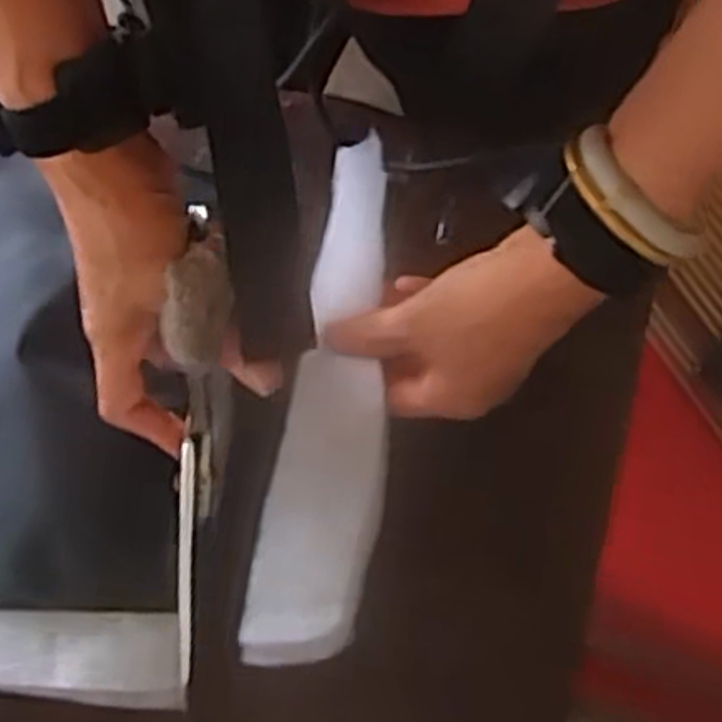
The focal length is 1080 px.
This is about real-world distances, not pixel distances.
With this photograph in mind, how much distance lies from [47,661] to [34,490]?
0.243 ft

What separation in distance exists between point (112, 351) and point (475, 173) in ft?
0.705

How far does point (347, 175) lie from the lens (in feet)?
1.718

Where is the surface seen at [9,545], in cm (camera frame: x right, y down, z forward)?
(-15.9, 8.1, 50.6)

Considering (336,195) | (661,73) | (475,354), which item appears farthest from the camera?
(336,195)

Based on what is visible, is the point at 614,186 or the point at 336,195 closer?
the point at 614,186

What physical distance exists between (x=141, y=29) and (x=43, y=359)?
0.174 metres

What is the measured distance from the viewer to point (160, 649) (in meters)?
0.501

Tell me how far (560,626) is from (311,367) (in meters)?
0.167

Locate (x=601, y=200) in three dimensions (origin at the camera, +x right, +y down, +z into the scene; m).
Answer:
(0.092, -0.062, 0.408)

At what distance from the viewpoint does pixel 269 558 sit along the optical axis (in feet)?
1.616

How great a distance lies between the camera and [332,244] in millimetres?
525

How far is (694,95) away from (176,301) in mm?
217

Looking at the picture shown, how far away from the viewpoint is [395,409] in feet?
1.679

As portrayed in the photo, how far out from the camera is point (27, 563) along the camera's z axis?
50.3cm

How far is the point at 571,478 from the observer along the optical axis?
540mm

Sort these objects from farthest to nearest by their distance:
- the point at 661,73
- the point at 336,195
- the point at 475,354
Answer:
the point at 336,195
the point at 475,354
the point at 661,73

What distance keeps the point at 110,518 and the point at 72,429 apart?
0.045 meters

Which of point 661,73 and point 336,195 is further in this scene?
point 336,195

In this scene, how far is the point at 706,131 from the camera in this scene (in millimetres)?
381

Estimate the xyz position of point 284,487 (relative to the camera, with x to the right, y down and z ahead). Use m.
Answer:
(-0.034, 0.055, 0.499)

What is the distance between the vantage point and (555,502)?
540 mm
